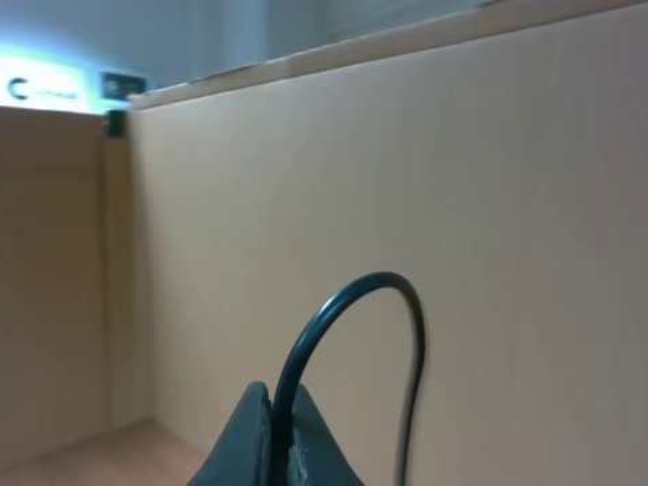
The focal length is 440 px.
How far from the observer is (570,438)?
18.26 inches

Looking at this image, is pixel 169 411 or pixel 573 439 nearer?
pixel 573 439

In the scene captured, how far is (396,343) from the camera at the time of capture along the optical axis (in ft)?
1.921

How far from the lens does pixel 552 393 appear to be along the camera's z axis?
47.1cm

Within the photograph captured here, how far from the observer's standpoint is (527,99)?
47.1cm

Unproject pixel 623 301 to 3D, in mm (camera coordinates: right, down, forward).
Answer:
(273, 54, 430)

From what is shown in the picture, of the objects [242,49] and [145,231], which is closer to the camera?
[145,231]

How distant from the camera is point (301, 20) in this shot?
2465mm

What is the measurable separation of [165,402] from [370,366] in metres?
0.626

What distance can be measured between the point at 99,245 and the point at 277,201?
0.504 metres

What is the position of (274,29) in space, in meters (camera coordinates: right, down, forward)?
(-0.297, -1.269, 2.566)

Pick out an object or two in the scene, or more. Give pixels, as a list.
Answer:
- cable [319,331]

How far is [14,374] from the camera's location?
83.4 cm

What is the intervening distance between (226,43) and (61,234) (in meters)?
2.081

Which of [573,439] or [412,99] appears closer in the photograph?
[573,439]

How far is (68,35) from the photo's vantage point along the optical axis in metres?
1.943

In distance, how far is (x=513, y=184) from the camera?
19.03 inches

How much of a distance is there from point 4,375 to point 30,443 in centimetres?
16.1
